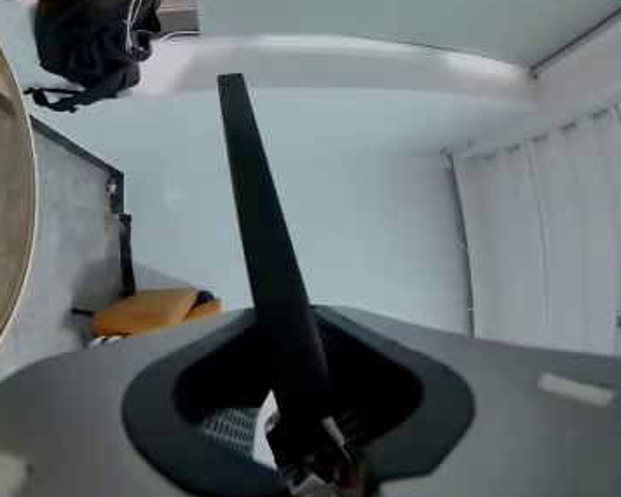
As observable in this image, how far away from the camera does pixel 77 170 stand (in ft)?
3.48

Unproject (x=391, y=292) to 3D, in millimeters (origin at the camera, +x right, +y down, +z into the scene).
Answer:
(619, 347, 2037)

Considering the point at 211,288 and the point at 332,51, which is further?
the point at 211,288

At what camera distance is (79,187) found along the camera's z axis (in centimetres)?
109.0

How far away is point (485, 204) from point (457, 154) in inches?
20.41

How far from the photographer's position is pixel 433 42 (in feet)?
2.80

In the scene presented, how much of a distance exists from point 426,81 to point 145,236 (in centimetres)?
185.8

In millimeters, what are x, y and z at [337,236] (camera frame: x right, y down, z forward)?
(194, -85, 1902)

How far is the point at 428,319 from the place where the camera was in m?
2.14

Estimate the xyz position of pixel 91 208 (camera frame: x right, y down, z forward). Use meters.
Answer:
(-1.254, -0.167, 1.232)

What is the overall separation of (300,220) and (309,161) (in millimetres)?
436

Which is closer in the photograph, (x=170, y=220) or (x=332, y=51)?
(x=332, y=51)

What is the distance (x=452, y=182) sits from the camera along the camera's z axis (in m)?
2.15

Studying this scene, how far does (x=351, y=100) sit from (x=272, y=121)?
353mm

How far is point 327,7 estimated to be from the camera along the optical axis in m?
0.62

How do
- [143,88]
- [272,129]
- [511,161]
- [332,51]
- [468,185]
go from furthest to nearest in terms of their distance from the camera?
[468,185] > [511,161] > [272,129] > [332,51] > [143,88]

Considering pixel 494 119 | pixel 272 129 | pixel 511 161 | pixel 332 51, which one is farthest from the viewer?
pixel 511 161

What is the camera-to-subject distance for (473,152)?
1915mm

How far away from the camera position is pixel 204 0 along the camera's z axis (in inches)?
19.93

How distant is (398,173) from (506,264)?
1.21 meters

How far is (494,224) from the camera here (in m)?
2.06

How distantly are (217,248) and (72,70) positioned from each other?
137.6 centimetres

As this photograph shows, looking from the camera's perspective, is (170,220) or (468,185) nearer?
(170,220)
